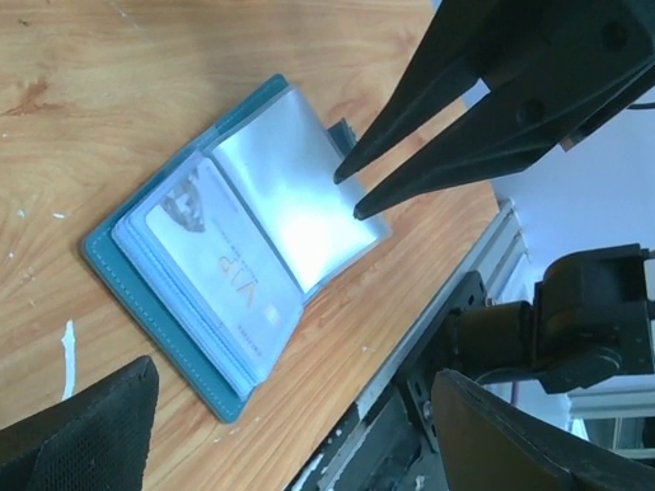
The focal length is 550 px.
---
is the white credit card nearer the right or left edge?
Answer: left
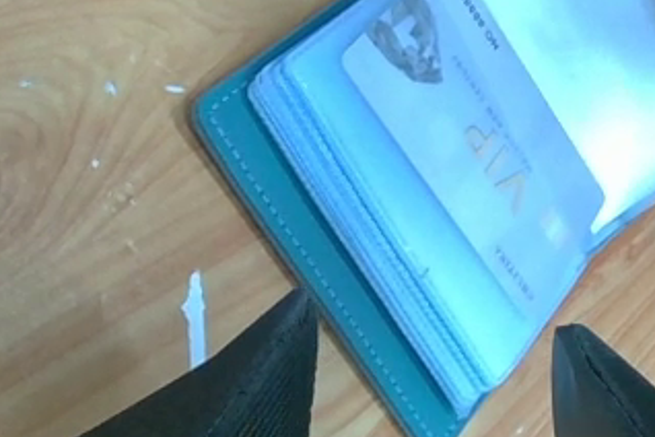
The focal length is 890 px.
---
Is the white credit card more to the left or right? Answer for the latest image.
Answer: right
